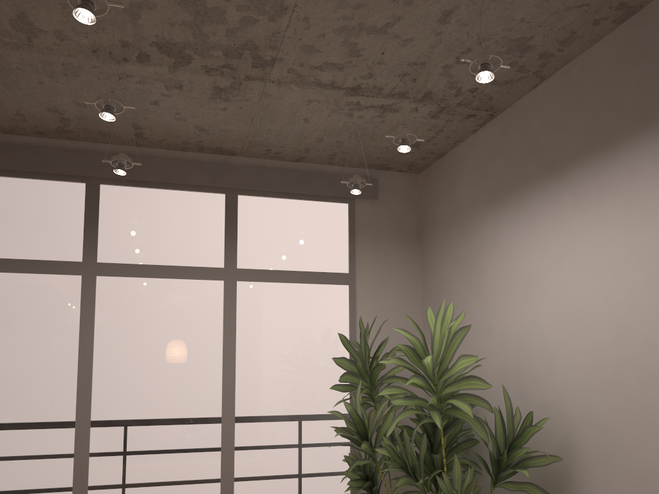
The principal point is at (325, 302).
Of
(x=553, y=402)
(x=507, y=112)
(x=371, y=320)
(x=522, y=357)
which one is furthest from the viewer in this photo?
(x=371, y=320)

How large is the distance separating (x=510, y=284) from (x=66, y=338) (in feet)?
10.1

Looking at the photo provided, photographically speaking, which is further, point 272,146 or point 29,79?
point 272,146

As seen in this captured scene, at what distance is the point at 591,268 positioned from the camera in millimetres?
2927

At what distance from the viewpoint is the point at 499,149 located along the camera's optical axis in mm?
3765

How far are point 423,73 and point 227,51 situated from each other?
3.60 feet

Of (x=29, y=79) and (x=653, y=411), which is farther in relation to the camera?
(x=29, y=79)

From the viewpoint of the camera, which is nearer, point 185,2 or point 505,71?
point 185,2

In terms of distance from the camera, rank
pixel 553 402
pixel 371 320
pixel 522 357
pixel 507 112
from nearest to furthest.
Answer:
1. pixel 553 402
2. pixel 522 357
3. pixel 507 112
4. pixel 371 320

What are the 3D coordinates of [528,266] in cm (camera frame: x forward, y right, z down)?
(343, 123, -21)

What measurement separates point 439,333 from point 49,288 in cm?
278

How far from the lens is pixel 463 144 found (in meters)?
4.24

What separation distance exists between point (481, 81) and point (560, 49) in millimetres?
948

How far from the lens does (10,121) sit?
3.88 meters

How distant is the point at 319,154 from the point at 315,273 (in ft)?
3.09

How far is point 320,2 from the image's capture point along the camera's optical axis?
260 cm

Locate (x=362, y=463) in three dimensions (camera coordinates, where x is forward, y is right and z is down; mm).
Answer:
(3718, 243, 1056)

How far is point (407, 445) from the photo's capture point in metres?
3.25

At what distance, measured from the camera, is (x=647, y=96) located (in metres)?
2.61

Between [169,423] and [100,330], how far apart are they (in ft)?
2.76

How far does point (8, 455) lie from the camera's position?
12.7 feet

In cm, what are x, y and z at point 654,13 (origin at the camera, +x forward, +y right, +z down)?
(259, 150, -131)

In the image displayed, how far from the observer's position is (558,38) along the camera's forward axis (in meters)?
2.89
